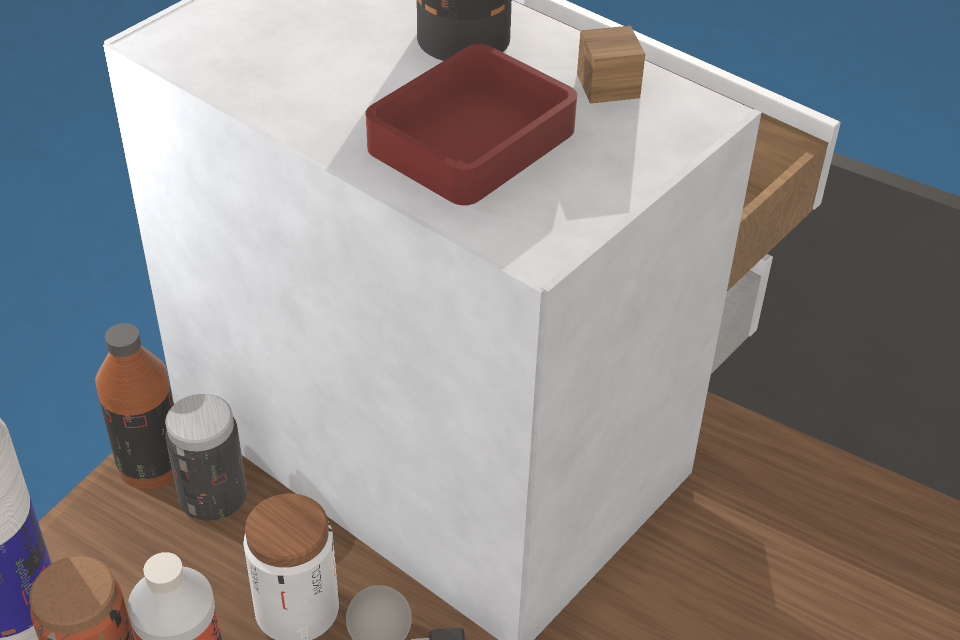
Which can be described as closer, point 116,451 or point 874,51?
point 116,451

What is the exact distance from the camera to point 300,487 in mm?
1326

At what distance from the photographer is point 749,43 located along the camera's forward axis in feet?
11.900

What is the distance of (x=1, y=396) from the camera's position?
105.81 inches

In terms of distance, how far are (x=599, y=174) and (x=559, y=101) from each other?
0.234 feet

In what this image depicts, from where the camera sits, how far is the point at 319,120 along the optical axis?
1052 millimetres

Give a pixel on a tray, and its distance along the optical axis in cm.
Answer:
(471, 123), 104.8 cm

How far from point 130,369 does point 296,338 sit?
0.178 metres

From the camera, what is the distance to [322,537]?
45.28 inches

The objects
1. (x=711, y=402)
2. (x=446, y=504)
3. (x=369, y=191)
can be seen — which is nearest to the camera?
(x=369, y=191)

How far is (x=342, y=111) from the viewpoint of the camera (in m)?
1.061

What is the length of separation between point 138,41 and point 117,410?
0.342 metres

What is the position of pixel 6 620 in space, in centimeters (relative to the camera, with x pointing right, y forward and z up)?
(-39.4, 116.0, -25.0)

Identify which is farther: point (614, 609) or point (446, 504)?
point (614, 609)

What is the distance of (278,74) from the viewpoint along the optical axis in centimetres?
109.5

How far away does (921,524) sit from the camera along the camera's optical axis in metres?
1.328

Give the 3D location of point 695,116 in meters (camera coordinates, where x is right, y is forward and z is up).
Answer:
(0.165, 1.065, 0.155)

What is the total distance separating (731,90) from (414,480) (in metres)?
0.474
